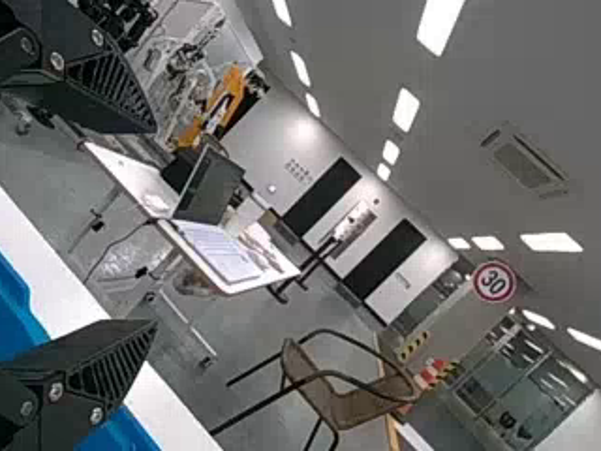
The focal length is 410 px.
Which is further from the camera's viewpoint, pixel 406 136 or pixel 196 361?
pixel 406 136

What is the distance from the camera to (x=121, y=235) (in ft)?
8.703

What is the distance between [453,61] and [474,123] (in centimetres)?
84.1

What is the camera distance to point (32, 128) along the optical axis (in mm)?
2819

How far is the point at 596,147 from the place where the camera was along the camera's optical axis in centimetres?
296.6

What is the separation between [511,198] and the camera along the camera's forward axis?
4888 millimetres

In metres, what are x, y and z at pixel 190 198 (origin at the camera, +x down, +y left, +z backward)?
(-0.078, 0.315, -1.163)

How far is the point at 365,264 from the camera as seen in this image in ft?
31.729

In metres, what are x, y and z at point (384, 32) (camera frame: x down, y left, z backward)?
(-1.968, -0.849, -4.143)

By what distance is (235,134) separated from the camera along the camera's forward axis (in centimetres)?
875.3

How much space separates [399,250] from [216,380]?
803.7 cm

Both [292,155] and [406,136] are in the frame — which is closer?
[406,136]

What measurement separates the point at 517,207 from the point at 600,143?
2143mm

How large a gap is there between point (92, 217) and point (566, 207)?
4.304 meters

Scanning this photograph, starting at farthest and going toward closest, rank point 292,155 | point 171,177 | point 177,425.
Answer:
point 292,155 → point 171,177 → point 177,425

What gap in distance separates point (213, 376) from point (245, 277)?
1.175m

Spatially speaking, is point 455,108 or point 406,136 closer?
point 455,108

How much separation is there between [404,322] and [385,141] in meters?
4.777

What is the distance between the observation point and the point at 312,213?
922.8 cm

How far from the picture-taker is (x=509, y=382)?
959.7 cm

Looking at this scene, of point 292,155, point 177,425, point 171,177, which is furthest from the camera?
point 292,155

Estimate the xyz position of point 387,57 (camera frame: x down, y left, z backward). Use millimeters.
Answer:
(-1867, -964, -4507)

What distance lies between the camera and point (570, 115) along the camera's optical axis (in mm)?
2914
